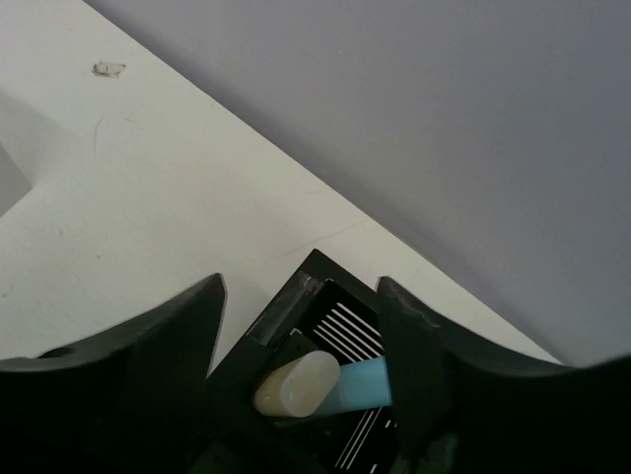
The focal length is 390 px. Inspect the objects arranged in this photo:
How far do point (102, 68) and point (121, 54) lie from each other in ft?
0.09

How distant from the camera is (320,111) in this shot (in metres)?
0.36

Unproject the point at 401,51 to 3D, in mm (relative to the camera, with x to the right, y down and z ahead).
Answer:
(61, -136, 274)

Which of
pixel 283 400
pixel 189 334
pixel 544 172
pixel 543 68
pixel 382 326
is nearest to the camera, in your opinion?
pixel 189 334

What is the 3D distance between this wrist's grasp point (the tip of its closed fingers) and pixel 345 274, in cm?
6.6

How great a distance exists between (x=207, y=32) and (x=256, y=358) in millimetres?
331

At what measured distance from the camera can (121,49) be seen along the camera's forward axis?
0.41 metres

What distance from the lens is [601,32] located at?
20.3 centimetres

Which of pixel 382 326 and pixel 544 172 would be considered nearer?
pixel 382 326

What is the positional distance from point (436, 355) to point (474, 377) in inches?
0.73

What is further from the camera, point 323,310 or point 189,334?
point 323,310

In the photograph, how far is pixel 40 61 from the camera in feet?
1.25

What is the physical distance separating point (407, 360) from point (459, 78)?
22.8cm

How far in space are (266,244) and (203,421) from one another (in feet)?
0.66

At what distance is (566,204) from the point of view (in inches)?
11.07

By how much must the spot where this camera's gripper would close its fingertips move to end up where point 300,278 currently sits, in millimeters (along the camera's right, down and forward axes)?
(-2, 2, 54)

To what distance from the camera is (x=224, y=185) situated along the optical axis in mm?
369

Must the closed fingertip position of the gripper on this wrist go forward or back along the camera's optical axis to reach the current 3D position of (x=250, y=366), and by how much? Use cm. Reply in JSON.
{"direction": "forward", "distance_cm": 2.9}

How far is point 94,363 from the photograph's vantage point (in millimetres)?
66

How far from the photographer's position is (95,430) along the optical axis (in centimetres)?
6.4

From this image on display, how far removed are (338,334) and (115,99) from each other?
0.33 m

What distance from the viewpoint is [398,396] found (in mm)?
113

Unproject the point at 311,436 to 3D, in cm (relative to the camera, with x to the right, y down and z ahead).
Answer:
(-0.3, 13.3, 26.3)

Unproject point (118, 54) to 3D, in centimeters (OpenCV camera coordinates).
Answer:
(-21.1, -20.1, 40.9)

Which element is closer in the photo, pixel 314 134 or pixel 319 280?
pixel 319 280

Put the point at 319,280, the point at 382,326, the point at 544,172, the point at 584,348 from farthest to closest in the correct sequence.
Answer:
1. the point at 584,348
2. the point at 544,172
3. the point at 319,280
4. the point at 382,326

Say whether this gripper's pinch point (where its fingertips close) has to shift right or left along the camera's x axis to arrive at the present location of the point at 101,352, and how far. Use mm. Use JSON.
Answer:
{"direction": "left", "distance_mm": 36}
